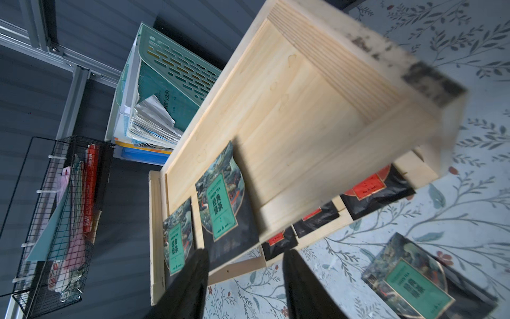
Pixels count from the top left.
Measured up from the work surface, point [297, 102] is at 8.4 inches.
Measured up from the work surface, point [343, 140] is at 8.4 inches.
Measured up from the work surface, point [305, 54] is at 8.4 inches.
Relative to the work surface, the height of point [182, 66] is 7.1 inches.
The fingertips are 9.7 inches off the work surface.
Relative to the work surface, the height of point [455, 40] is 0.0 inches.
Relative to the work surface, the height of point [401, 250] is 0.0 inches.
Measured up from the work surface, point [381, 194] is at 1.2 inches.
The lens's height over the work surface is 12.6 inches.
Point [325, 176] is 8.4 inches above the work surface.
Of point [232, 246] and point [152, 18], point [232, 246] is lower.
